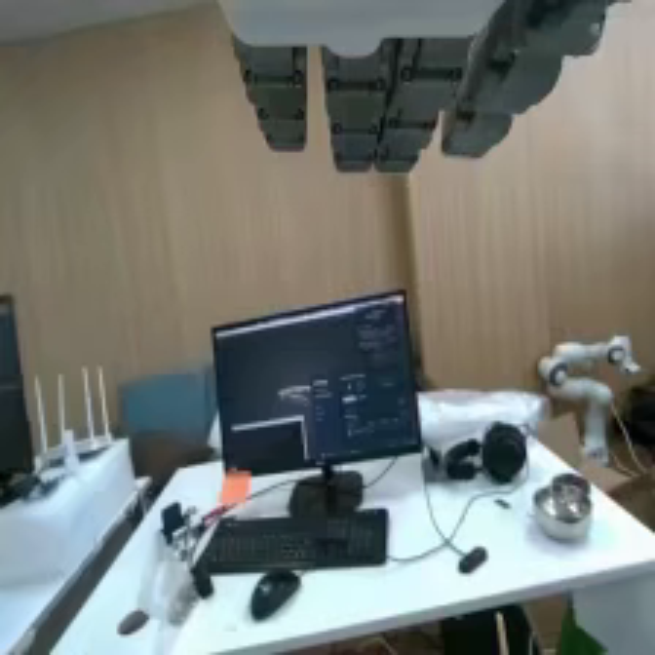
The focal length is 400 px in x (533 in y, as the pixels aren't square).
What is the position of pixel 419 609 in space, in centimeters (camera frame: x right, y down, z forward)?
(15.6, 38.2, 71.0)

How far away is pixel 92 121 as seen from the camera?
8.770 feet

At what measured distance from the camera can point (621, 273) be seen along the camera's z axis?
263.5 cm

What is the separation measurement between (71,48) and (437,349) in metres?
2.85

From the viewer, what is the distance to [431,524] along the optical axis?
0.92m

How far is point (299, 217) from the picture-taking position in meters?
2.72

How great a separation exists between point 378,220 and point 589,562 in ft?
7.18

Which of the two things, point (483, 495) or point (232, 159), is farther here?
point (232, 159)

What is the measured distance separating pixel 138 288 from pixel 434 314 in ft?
6.52

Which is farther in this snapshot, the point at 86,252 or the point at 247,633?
the point at 86,252

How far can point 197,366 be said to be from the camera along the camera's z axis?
2.76 m

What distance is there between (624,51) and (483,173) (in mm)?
1130

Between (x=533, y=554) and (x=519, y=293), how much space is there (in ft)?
6.56

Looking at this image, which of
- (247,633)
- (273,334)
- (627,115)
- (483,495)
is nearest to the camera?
(247,633)

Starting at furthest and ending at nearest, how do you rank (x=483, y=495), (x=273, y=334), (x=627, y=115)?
(x=627, y=115)
(x=273, y=334)
(x=483, y=495)

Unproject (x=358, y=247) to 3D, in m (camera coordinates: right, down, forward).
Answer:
(0.180, -0.406, 2.747)

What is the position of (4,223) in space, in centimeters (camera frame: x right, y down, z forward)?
(-224.8, -52.9, 272.8)

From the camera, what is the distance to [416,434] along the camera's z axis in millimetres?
1035

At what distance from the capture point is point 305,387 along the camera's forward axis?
3.534ft

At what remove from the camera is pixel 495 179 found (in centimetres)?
251.0

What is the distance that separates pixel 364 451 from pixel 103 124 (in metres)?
2.62

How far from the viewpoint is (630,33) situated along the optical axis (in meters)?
2.57

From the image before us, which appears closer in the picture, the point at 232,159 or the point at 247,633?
the point at 247,633
